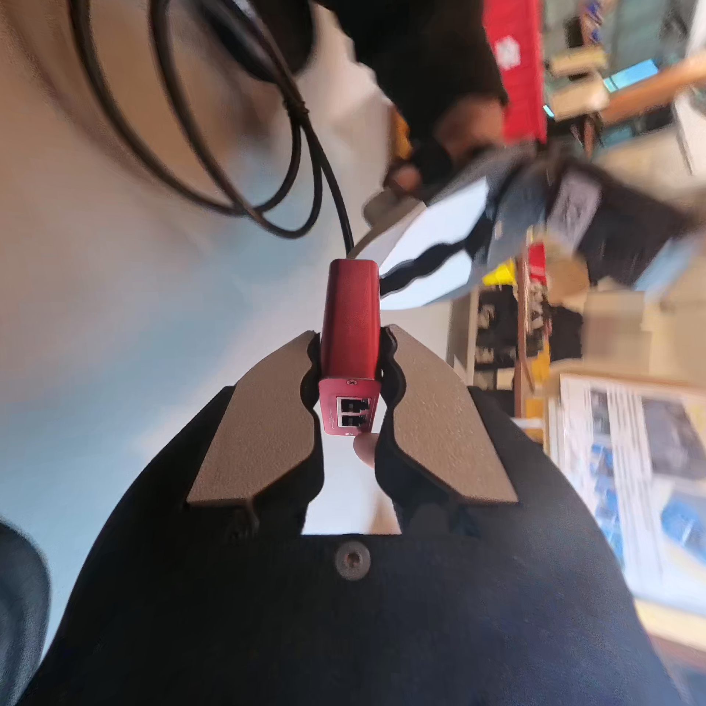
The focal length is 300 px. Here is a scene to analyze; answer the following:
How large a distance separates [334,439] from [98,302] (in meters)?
0.19

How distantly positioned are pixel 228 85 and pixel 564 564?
274mm

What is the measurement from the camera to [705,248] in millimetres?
3586

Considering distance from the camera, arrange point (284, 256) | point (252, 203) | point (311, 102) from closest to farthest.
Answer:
point (252, 203) → point (284, 256) → point (311, 102)

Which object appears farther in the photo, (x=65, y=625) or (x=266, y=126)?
(x=266, y=126)

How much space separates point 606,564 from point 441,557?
30 millimetres

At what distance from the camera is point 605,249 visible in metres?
0.17

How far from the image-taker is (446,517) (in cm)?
6.4

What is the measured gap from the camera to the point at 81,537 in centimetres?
12.2

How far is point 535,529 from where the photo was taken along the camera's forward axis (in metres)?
0.06

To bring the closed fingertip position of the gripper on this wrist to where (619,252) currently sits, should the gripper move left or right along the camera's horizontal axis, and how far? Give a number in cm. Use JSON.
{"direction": "right", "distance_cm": 14.2}

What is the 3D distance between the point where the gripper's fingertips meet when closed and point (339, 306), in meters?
0.03

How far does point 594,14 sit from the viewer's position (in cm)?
254.7

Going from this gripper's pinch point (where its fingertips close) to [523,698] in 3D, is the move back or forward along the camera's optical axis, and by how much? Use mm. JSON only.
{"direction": "back", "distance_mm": 107}

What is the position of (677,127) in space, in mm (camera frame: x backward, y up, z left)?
(-4072, 3101, -4461)

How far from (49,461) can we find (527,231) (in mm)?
285

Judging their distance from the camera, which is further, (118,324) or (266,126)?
(266,126)

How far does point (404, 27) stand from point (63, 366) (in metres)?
0.28

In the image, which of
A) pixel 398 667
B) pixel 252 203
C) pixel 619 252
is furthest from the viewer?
pixel 252 203

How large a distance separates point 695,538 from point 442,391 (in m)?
0.56

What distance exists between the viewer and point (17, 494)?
0.356 feet

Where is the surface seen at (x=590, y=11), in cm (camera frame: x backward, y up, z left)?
(-254.4, 293.0, -203.9)

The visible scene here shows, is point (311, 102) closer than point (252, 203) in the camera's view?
No

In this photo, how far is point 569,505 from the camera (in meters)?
0.06

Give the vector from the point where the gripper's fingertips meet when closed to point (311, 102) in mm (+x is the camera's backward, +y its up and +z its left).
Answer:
(-110, 207, 35)

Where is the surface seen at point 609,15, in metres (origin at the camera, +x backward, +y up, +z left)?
(-3.914, 4.463, -3.384)

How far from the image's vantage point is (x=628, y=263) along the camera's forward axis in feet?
0.51
